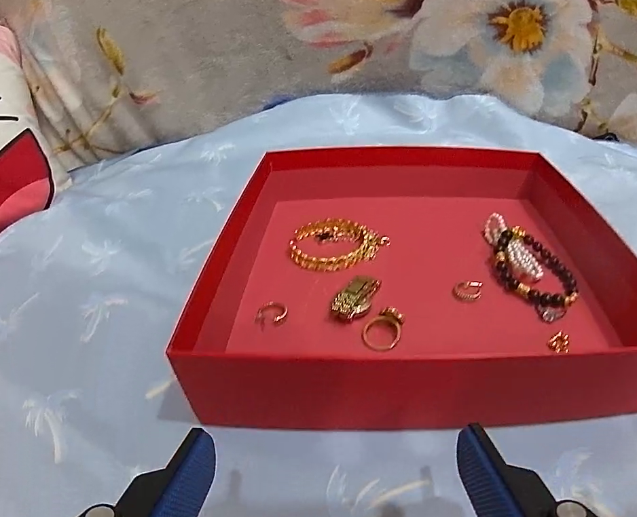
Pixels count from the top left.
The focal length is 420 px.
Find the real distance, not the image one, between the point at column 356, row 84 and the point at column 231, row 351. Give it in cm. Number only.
36.3
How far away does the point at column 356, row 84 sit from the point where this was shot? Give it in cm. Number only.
46.1
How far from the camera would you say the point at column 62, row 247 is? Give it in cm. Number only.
33.8
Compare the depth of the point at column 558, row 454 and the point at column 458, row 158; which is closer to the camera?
point at column 558, row 454
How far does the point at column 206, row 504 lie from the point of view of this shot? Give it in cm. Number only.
14.3
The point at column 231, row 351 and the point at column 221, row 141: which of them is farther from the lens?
point at column 221, row 141
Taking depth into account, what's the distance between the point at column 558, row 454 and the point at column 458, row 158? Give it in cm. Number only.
25.8
